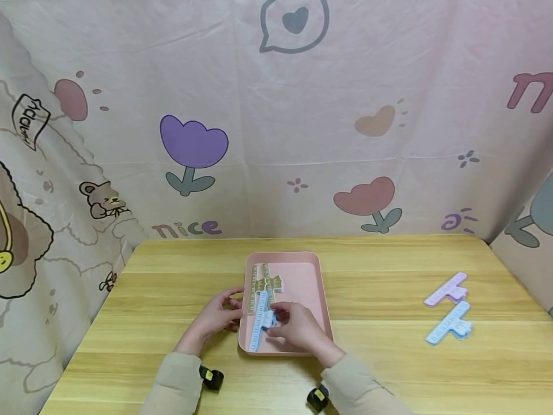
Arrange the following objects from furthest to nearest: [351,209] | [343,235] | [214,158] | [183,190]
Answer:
[343,235]
[351,209]
[183,190]
[214,158]

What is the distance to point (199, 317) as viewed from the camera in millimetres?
507

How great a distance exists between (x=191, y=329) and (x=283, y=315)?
0.679 feet

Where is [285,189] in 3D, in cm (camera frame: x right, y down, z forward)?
(2.0, -5.0, 65.5)

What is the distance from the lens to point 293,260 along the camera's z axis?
70.6 cm

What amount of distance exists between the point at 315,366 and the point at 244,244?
38.3cm

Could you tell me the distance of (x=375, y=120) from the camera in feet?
1.776

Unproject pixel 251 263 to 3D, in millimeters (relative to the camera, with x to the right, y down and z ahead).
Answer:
(-68, 164, 704)

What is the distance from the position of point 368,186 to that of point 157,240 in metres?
0.627

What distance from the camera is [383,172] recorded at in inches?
25.28

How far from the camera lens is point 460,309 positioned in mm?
610

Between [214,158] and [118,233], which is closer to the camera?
[214,158]

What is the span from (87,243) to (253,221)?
0.401 metres

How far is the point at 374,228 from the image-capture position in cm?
78.7

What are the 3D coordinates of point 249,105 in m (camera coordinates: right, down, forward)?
(-0.052, -0.215, 0.500)

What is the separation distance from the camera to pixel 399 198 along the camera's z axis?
710 millimetres

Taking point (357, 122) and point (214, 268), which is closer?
point (357, 122)

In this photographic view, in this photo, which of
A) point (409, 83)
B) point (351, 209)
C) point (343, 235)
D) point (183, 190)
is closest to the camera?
point (409, 83)

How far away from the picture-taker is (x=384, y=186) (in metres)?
0.674

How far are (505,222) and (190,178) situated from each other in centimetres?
78.0

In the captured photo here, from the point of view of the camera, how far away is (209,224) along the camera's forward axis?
755mm

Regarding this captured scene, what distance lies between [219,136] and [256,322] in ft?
1.473

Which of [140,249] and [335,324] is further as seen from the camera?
[140,249]
